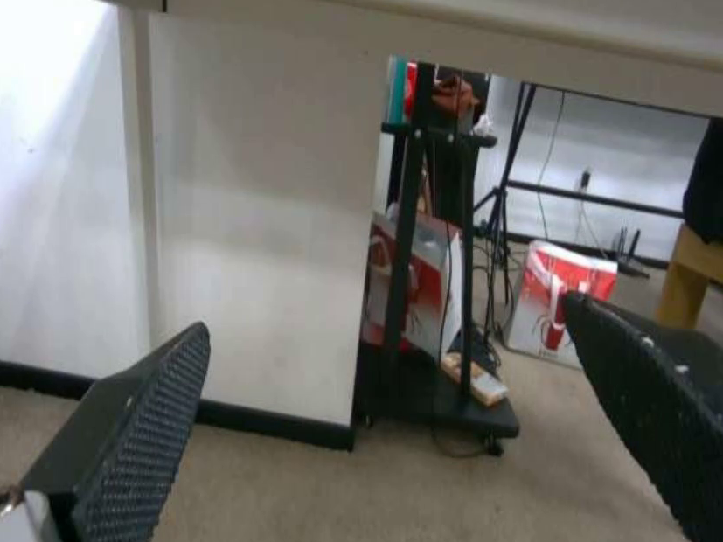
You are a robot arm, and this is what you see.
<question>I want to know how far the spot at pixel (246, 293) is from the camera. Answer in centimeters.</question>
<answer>89.7 cm</answer>
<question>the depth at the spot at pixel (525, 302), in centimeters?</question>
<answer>150.2 cm</answer>
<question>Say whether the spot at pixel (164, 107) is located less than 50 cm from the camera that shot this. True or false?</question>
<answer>false</answer>
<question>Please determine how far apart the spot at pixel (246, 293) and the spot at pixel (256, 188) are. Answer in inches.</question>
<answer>6.7 in</answer>
